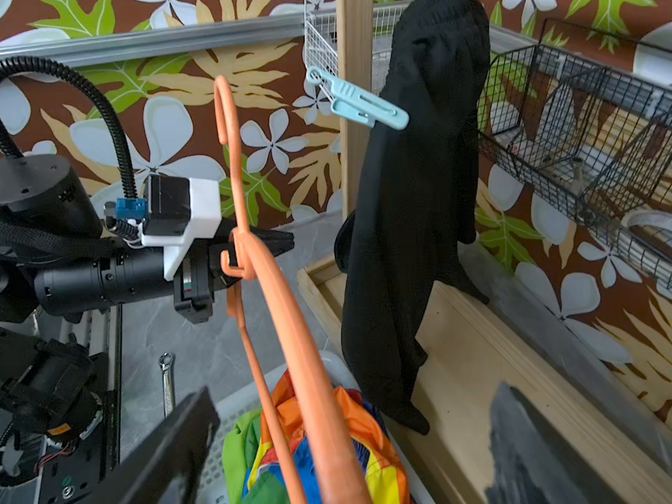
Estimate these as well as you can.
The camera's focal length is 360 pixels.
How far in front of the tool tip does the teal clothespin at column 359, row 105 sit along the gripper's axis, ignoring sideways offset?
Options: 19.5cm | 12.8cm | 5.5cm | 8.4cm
19.5cm
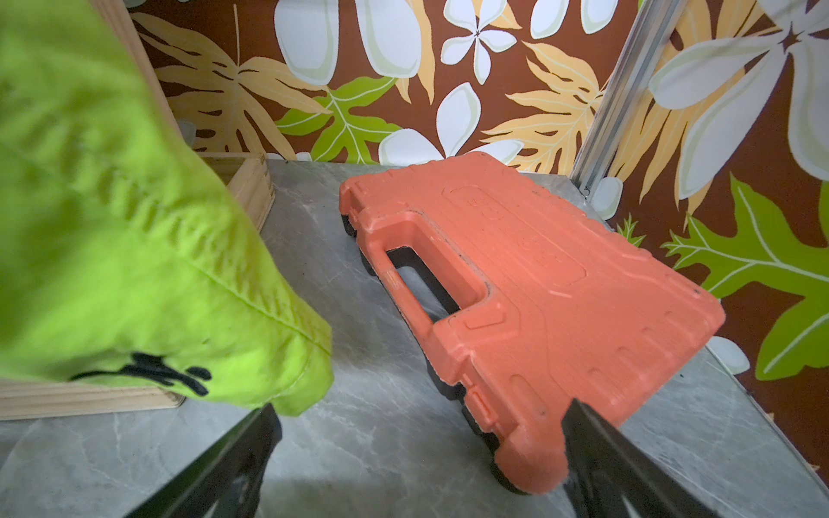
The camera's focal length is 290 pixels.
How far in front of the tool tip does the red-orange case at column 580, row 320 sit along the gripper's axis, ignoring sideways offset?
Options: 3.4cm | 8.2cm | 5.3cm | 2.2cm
8.2cm
